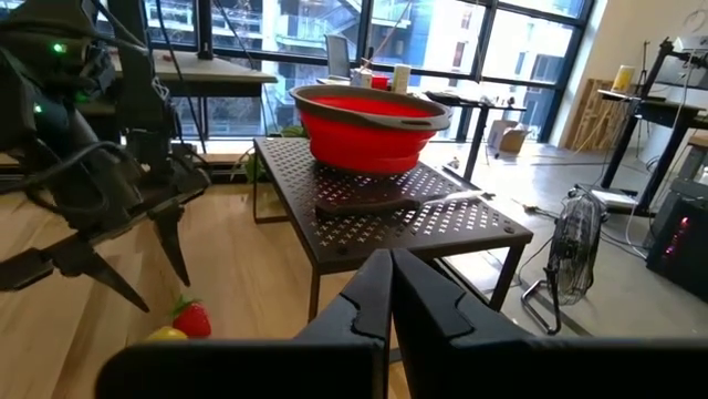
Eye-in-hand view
How much distance separates the camera from the spot at (677, 272)? Roughly is fine. -> 218 cm
please estimate depth for the spot at (342, 18)
Roughly is fine. -> 338 cm
Identify the one closer to the camera: the spot at (664, 294) or the spot at (347, 318). -> the spot at (347, 318)
Which one is farther, camera-wise: the spot at (552, 176) or the spot at (347, 78)? -> the spot at (552, 176)
Give me the range from the camera to the spot at (444, 141). Roughly is fine. -> 421 cm
I'm wondering how far the spot at (444, 141) is from the spot at (552, 176). Roughly is fine. -> 121 cm
